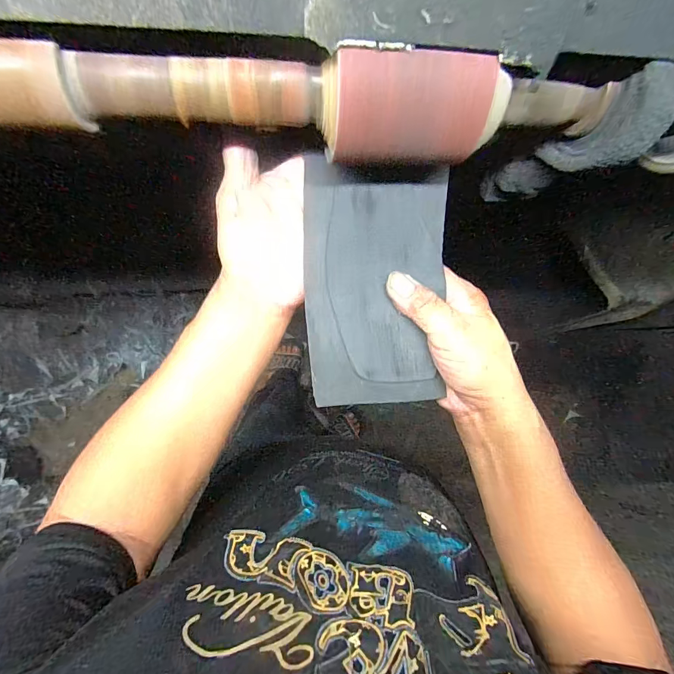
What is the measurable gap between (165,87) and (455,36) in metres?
0.150

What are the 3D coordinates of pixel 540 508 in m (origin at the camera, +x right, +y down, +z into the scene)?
(0.152, 0.128, 0.277)

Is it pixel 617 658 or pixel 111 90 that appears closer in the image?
pixel 111 90

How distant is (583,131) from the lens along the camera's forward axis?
0.239m

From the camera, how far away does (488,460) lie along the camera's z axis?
29.0cm

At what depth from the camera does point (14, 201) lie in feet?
3.613

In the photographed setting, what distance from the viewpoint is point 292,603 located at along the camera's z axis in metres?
0.217

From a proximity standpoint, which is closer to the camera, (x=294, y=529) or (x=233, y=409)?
(x=294, y=529)

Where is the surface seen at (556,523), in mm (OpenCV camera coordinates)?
(162, 137, 274)

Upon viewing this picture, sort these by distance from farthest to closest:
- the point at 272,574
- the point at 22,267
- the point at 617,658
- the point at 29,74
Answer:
1. the point at 22,267
2. the point at 617,658
3. the point at 272,574
4. the point at 29,74

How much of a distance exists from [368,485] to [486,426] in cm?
11.8

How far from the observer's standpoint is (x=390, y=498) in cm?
32.3

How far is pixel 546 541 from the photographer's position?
27.9 cm

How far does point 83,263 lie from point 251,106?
1239mm

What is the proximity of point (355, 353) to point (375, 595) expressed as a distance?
0.511 feet

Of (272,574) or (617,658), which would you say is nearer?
(272,574)

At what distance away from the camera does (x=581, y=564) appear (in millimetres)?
267

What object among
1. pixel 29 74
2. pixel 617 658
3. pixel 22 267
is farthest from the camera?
pixel 22 267

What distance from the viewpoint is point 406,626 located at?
221 mm

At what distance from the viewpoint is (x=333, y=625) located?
0.709 feet

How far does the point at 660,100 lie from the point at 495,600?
0.327 meters

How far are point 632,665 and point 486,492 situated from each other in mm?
137

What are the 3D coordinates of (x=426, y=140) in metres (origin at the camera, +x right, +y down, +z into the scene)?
(0.050, -0.110, 0.209)
